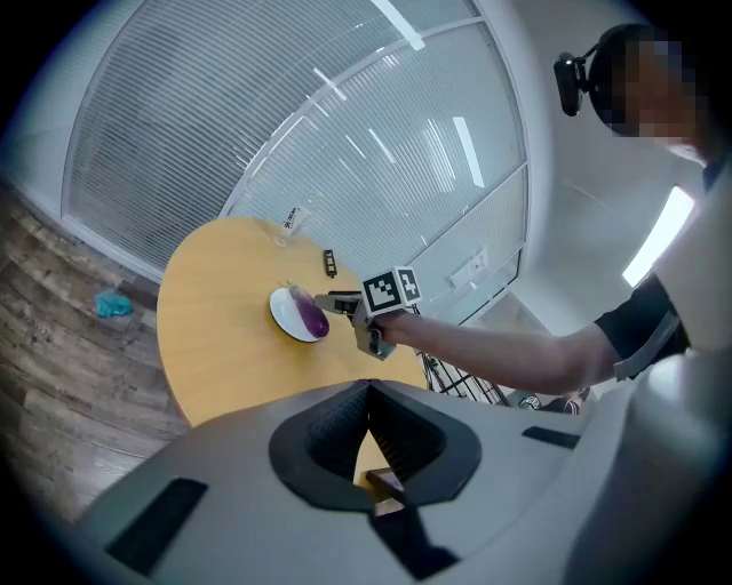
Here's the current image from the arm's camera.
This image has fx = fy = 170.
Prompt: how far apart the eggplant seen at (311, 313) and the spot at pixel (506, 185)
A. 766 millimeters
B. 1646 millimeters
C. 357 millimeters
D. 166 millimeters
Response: B

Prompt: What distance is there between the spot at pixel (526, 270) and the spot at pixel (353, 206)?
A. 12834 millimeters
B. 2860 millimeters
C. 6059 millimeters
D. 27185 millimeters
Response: B

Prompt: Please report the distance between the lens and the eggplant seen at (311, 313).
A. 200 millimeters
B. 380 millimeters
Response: B

